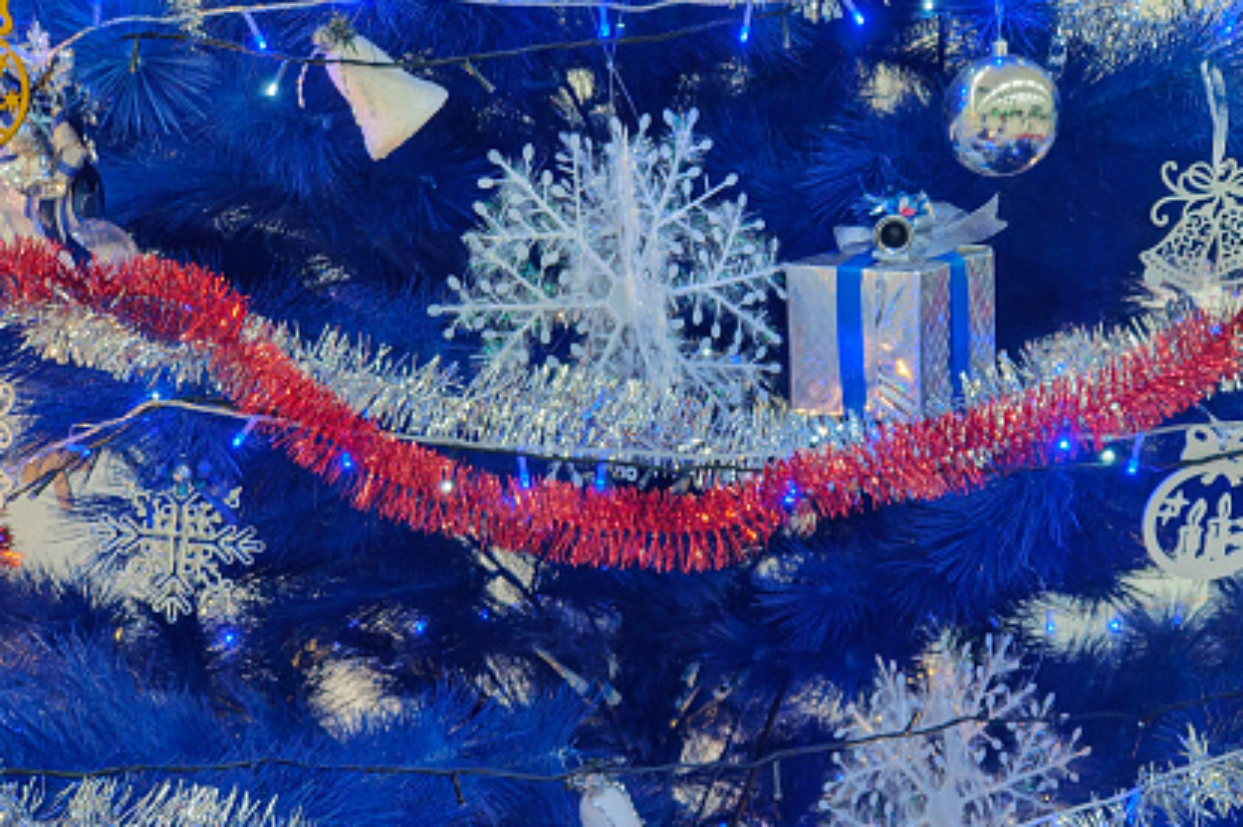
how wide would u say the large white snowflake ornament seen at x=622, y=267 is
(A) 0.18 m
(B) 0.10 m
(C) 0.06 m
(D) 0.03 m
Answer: A
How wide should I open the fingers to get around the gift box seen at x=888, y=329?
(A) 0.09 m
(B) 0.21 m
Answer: A
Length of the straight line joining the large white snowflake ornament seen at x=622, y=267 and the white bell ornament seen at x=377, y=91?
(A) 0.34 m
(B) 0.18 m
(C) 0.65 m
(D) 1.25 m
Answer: B
